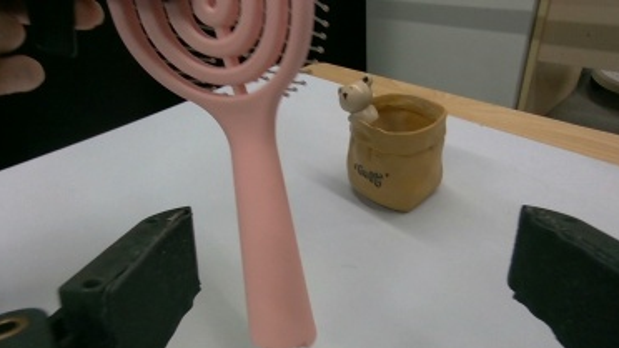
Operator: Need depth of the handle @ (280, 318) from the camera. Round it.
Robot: About 15 cm.
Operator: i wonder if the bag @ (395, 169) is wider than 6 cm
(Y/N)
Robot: Y
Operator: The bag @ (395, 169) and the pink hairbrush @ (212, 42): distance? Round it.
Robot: Looks like 19 cm.
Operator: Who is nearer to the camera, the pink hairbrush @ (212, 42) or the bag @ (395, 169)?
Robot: The pink hairbrush, by the look of it.
